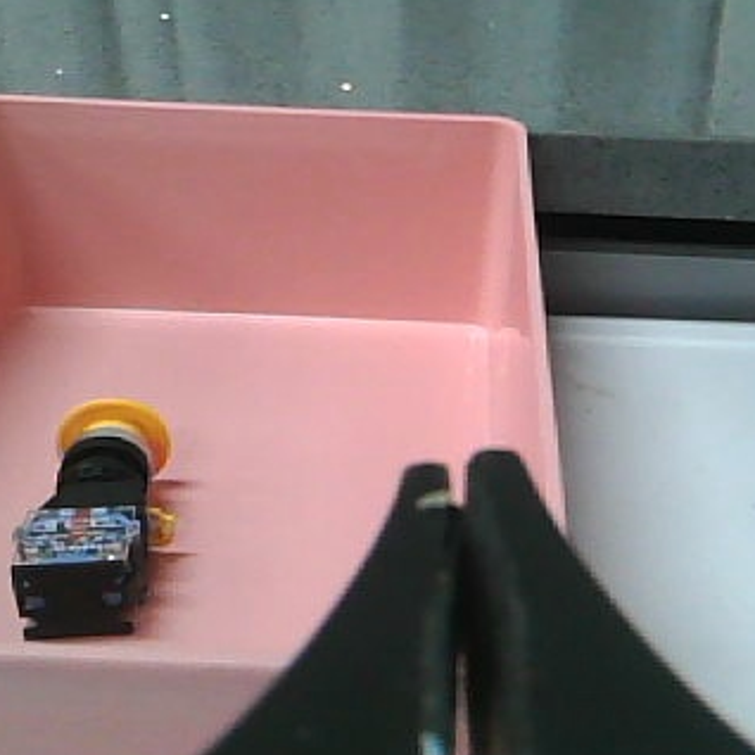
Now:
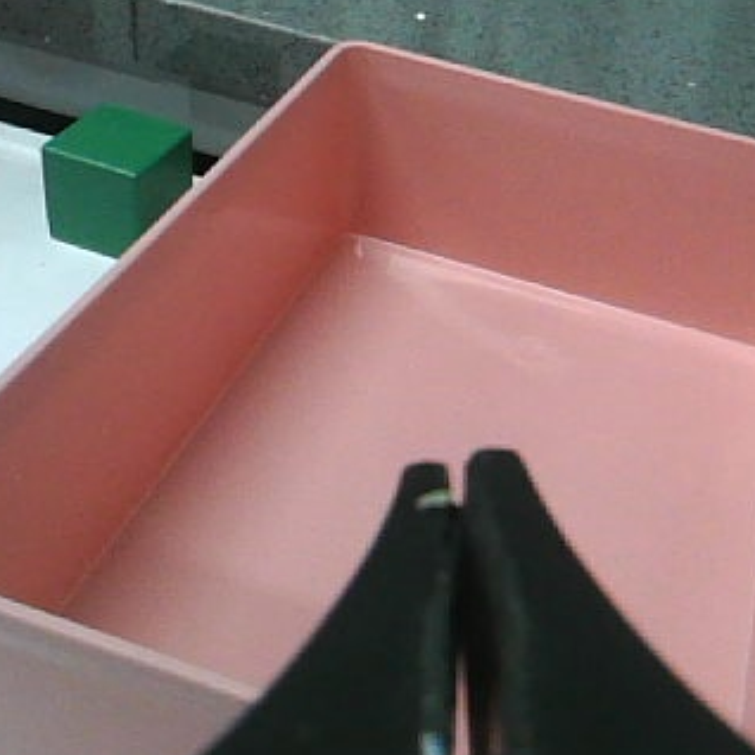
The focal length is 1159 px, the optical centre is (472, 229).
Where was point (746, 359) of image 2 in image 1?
[454, 336]
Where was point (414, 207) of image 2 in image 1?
[90, 263]
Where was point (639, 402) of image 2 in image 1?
[352, 391]
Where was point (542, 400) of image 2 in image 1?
[251, 410]
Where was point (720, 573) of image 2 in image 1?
hidden
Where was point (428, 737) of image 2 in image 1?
on the gripper
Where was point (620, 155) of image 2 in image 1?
[284, 155]
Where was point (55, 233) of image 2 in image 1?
out of view
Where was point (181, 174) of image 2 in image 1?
out of view
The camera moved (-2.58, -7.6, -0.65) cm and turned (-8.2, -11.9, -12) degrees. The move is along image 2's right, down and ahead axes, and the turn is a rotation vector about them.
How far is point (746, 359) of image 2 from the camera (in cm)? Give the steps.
In image 1: (454, 336)
Lens distortion: small
Without the rotation = (454, 336) rotated by (8.2, 11.9, 12) degrees = (691, 190)
Shift in y = 190 − 359 = -169 px
Pixels from centre = 190 − 229 = -39 px
Depth = (focal length × move down − pixels from centre × move ahead) / shift = (1159 × (-7.6) − (-39) × (-0.65)) / (-169) = (-8808.4 − 25.35) / (-169) = -8833.75 / (-169) = 52.3 cm
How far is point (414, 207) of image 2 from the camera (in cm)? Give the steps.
In image 1: (90, 263)
Lens distortion: small
Without the rotation = (90, 263) rotated by (8.2, 11.9, 12) degrees = (358, 46)
Shift in y = 46 − 207 = -161 px
Pixels from centre = 46 − 229 = -183 px
Depth = (focal length × move down − pixels from centre × move ahead) / shift = (1159 × (-7.6) − (-183) × (-0.65)) / (-161) = (-8808.4 − 118.95) / (-161) = -8927.35 / (-161) = 55.4 cm
